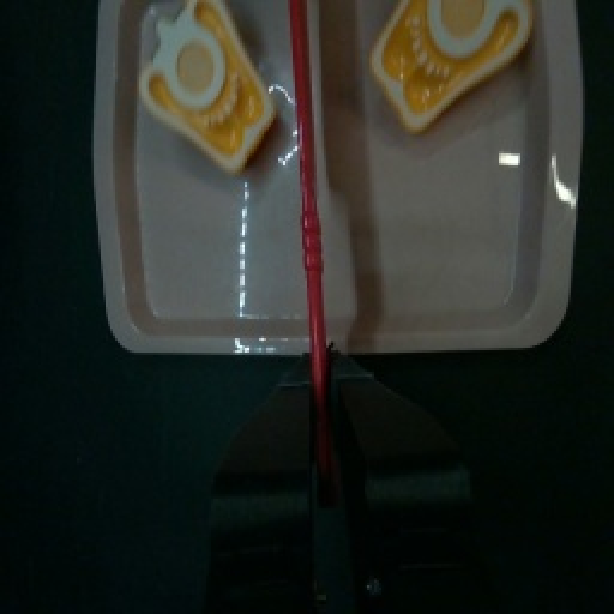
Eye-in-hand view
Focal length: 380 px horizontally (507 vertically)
How far does the camera sit from the spot at (x=145, y=308) in inches? Leave out the unit.
7.3
What's nearer the camera in this picture, the spot at (x=164, y=224) or the spot at (x=540, y=476)?
spot at (x=540, y=476)
camera to the spot at (x=77, y=284) distance pls
(in inches) Leave out the unit.
7.8
The spot at (x=188, y=293) is how far from the spot at (x=109, y=217) in inches? Leave out the unit.
1.8
depth of the spot at (x=109, y=217)
(in inches) Leave out the unit.
7.1
How far into the scene is the spot at (x=207, y=401), counting from the camera in inches? Leave out the unit.
7.3
